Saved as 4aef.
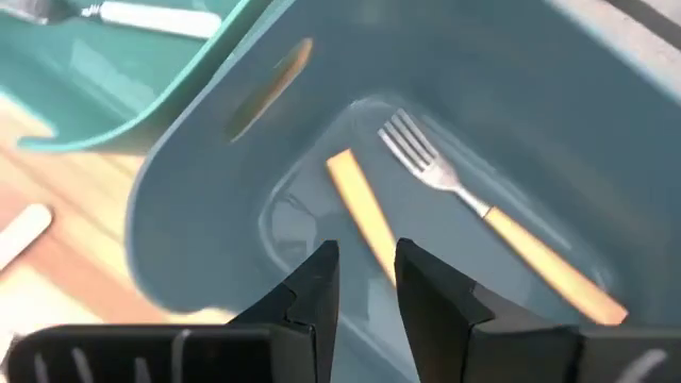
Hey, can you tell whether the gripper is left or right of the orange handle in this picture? left
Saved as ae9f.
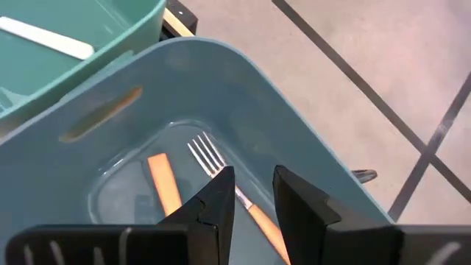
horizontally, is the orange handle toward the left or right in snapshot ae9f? left
